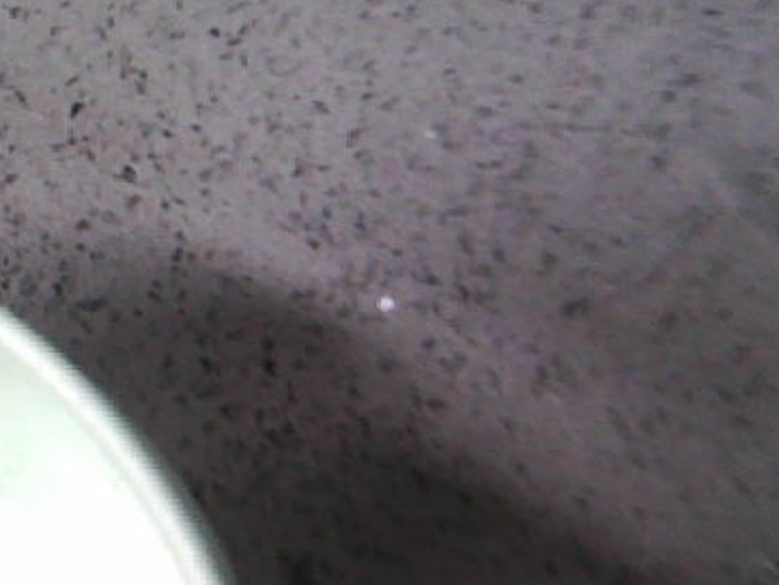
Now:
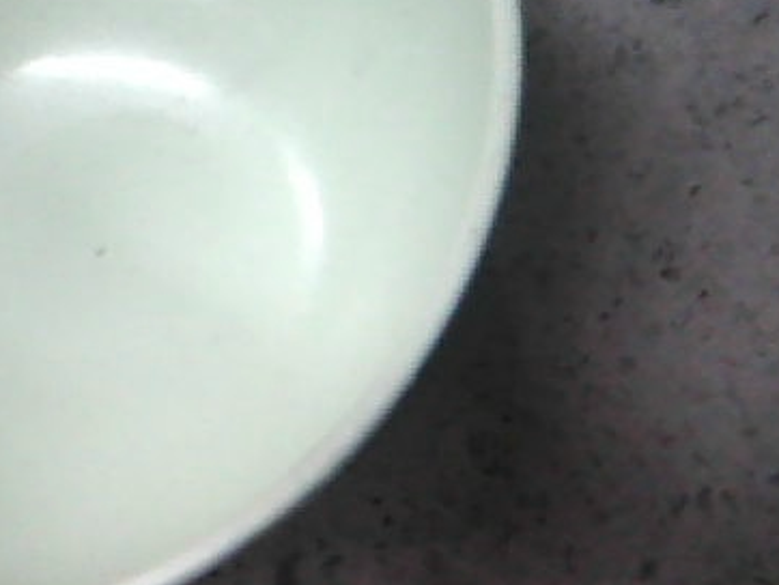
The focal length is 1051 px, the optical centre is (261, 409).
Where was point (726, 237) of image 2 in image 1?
[673, 563]
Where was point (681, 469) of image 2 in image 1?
out of view
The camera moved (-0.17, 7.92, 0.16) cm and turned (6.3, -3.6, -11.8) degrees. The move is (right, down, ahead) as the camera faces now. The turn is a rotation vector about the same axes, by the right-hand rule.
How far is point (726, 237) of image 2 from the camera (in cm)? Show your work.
In image 1: (673, 563)
Lens distortion: small
Corrected for the turn = (673, 563) rotated by (-6.3, 3.6, 11.8) degrees = (708, 782)
Disparity in y = 782 - 237 = 545 px
Pixels from centre = 782 - 409 = 373 px
Depth = (focal length · move down - pixels from centre · move ahead) / disparity = (1051 · 7.92 - 373 · 0.16) / 545 = (8323.92 - 59.68) / 545 = 8264.24 / 545 = 15.2 cm
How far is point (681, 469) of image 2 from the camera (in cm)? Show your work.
In image 1: out of view, so can't triangulate
Estimated depth ≈ 14.6 cm
